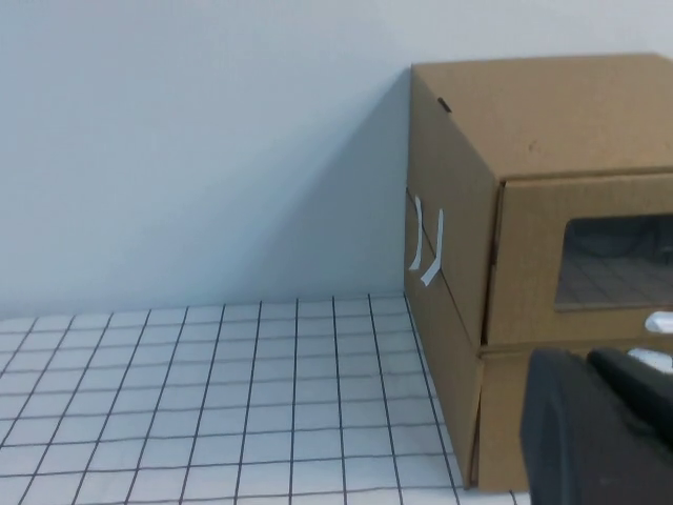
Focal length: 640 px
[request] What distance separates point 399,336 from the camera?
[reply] around 765 millimeters
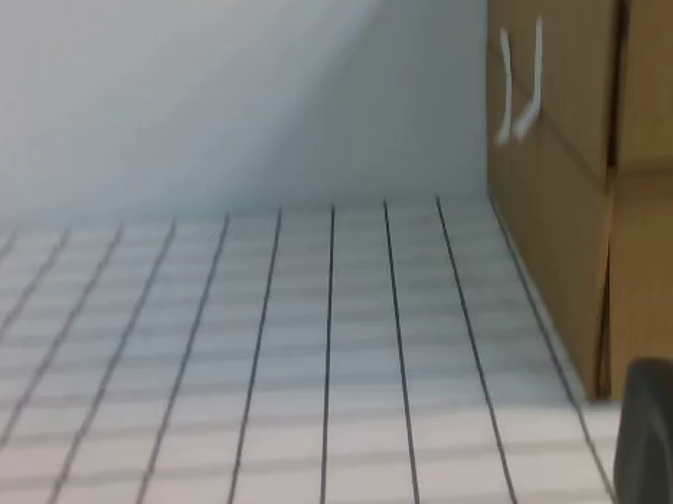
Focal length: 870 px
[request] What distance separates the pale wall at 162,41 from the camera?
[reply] around 715 millimeters
